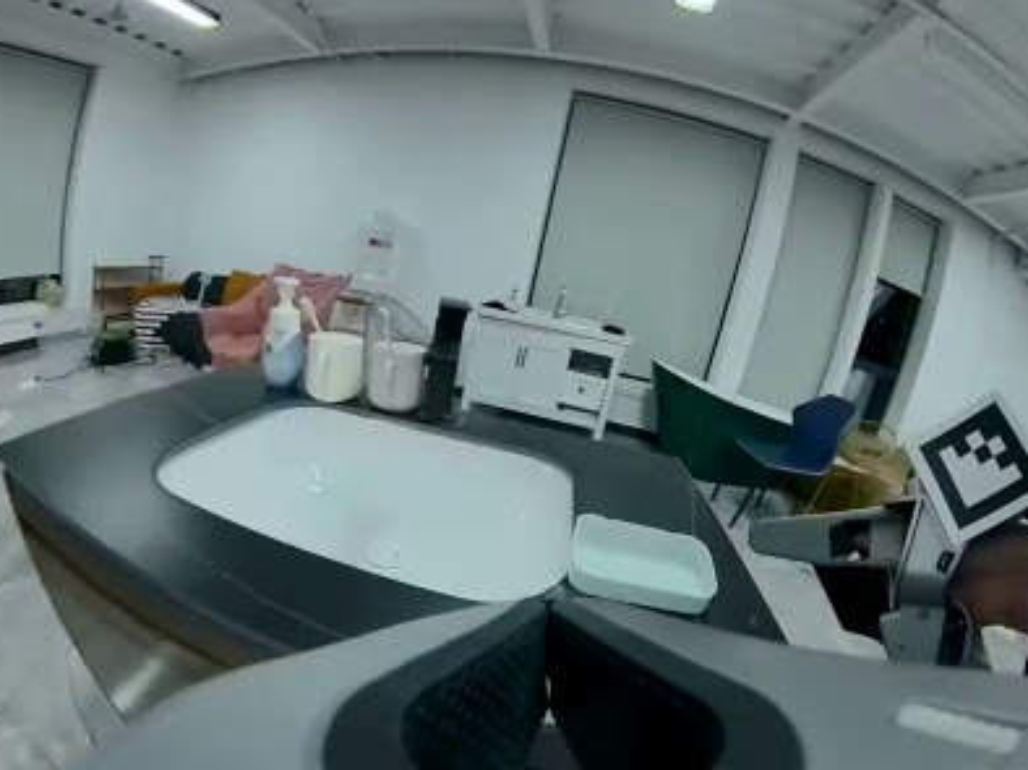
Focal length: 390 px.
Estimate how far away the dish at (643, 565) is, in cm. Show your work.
True size ≈ 12.8 cm
Opposite edges: (571, 550), (717, 582)
Apparent size = sqrt((717 - 571)^2 + (582 - 550)^2) = 149 px
Depth = focal length * true size / apparent size = 390 * 12.8 / 149 = 33.5 cm
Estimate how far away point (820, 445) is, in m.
1.951
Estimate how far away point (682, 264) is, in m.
2.969
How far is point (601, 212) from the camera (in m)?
2.901
